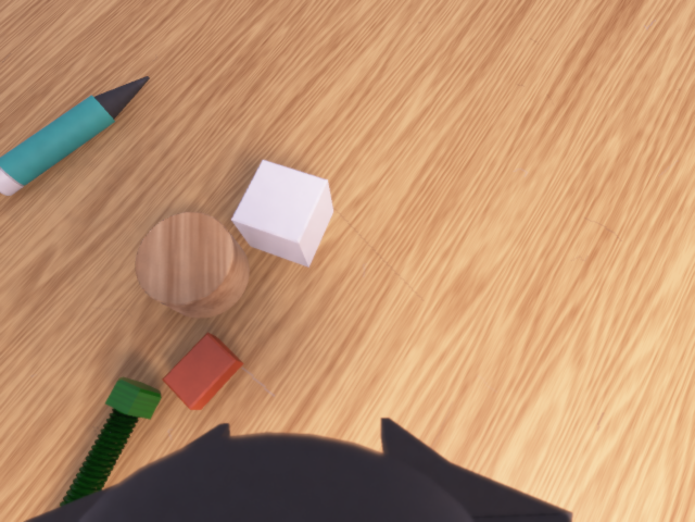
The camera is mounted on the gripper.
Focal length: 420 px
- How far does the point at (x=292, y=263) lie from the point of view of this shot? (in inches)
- 8.0 inches.
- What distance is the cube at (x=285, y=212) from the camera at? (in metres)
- 0.177 metres.
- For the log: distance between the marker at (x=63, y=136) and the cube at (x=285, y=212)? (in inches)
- 5.4 inches.
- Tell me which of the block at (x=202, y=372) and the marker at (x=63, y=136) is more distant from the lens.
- The marker.
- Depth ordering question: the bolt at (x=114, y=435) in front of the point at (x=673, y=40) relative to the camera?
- Yes.
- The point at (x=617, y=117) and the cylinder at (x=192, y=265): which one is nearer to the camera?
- The cylinder at (x=192, y=265).
